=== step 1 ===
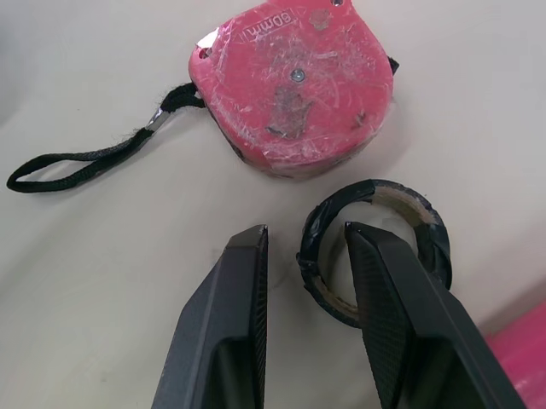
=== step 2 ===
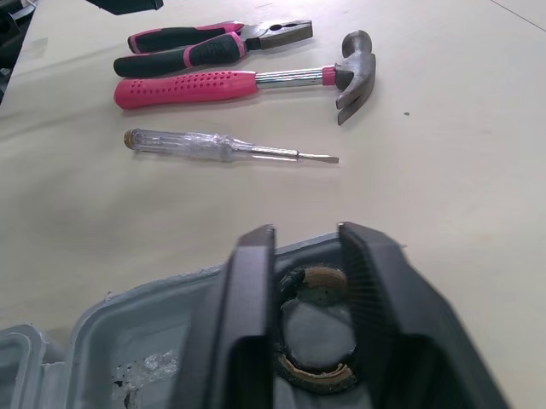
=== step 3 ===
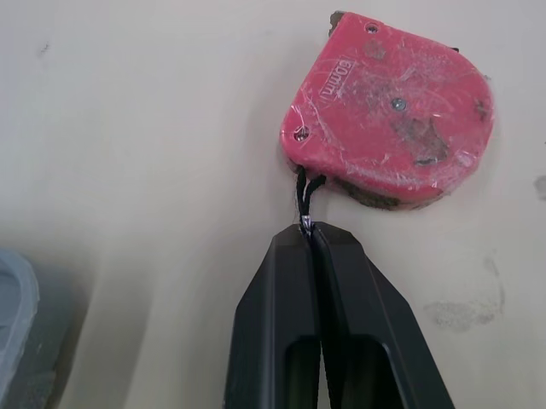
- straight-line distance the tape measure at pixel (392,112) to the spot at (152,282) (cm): 9.0
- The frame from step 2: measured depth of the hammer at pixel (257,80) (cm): 23.1
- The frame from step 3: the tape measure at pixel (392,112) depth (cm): 10.2
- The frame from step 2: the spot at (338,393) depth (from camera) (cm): 11.6
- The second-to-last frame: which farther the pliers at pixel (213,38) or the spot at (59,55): spot at (59,55)
